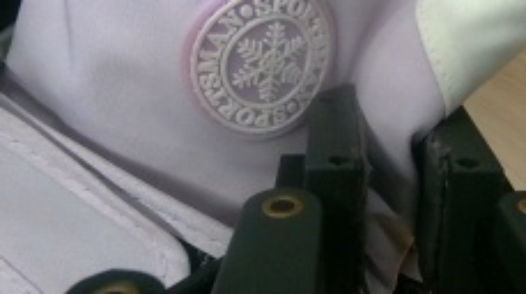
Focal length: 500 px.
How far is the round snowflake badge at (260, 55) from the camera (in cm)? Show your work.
Real span ≈ 2.5 cm
Edges: (205, 21), (318, 91)
Span in pixels = √((318 − 205)² + (91 − 21)²) = 133 px
Distance = focal length × real span / span in pixels = 500 × 2.5 / 133 = 9.4 cm
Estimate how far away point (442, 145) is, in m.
0.09
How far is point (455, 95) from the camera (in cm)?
9.1
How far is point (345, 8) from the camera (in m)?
0.09
